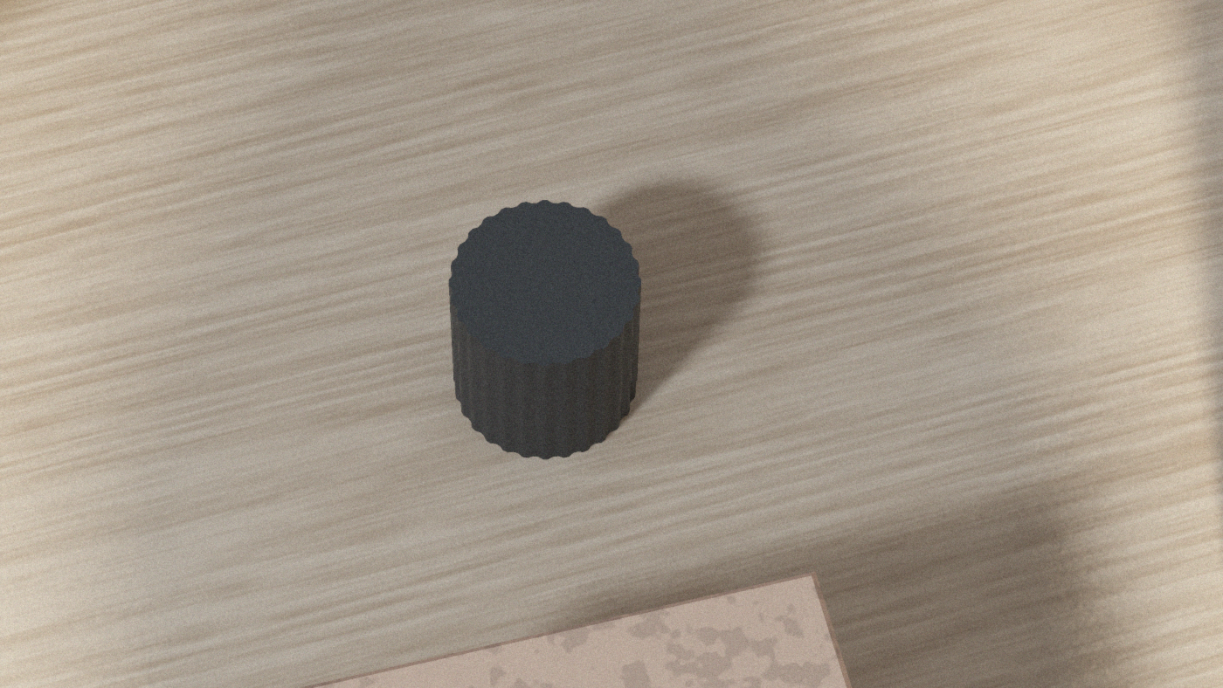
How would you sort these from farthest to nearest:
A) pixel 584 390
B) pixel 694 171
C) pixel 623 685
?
pixel 694 171, pixel 584 390, pixel 623 685

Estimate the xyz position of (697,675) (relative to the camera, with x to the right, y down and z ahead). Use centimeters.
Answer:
(1.0, 4.0, 42.5)

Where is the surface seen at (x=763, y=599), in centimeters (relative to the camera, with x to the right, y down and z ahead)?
(1.9, 3.1, 43.0)

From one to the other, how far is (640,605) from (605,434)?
2.7cm

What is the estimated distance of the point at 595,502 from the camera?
1.643 ft

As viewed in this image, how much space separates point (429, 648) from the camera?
48.9 centimetres

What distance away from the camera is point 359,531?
498 millimetres

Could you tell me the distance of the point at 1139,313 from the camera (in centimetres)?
51.7

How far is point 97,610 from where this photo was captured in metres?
0.491

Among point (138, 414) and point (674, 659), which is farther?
point (138, 414)

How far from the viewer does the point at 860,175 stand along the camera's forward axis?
0.529 metres

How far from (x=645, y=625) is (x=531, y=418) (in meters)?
0.072

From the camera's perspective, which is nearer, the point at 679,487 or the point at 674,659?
the point at 674,659

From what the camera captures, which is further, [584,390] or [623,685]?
[584,390]

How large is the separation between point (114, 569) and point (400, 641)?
42 millimetres

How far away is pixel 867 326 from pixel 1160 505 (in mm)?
50

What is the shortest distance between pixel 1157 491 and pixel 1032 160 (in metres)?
0.058

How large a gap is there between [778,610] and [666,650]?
0.049 feet

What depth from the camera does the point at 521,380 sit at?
0.484 m

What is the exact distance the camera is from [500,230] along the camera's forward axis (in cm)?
49.1

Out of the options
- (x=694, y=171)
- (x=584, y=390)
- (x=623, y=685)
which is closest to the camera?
(x=623, y=685)

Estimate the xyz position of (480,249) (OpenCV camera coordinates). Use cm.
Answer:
(-1.8, -1.3, 48.9)

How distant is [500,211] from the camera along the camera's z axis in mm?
492
